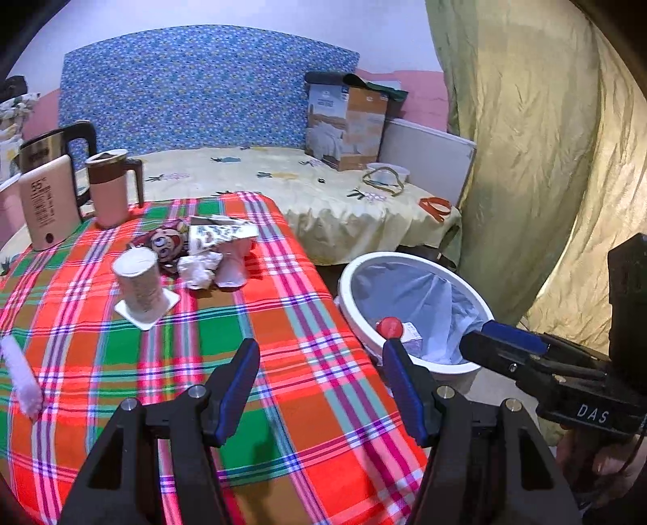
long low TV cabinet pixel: Long low TV cabinet not found.
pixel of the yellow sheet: [283, 186]
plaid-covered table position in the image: [283, 323]
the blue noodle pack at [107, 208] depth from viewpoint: Not visible.
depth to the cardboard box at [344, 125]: 43 inches.
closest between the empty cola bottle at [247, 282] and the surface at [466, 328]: Not visible.
